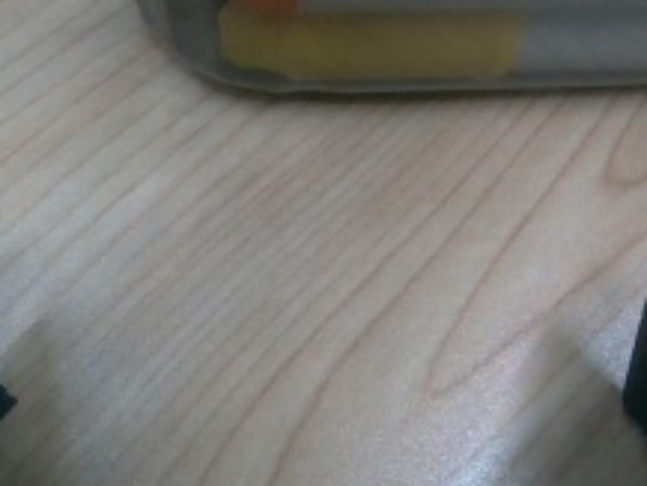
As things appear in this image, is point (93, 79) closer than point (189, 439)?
No

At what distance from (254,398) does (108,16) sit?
3.16 inches

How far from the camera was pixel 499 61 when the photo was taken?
0.377 feet

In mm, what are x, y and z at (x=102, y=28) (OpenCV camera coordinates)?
(-43, -42, 123)

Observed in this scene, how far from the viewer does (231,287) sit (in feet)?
0.34

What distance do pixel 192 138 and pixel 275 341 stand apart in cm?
4.0

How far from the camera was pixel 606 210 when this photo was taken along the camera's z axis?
0.12m

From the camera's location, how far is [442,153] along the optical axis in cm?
12.0

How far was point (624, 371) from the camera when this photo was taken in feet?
0.34

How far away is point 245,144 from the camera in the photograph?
116 mm

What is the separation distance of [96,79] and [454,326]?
0.08 m

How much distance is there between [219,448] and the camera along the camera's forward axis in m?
0.09

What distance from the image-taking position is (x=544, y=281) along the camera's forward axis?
11.1cm

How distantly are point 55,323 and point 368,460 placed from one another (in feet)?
0.17

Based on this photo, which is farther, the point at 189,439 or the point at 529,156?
the point at 529,156

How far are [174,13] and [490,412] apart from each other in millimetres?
81

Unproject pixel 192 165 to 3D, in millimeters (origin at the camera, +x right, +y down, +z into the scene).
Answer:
(-23, -14, 113)

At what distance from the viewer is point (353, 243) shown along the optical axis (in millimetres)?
110

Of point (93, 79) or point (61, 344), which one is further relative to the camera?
point (93, 79)

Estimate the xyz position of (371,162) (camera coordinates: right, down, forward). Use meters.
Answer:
(0.008, -0.014, 0.117)

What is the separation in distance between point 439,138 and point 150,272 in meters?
0.06
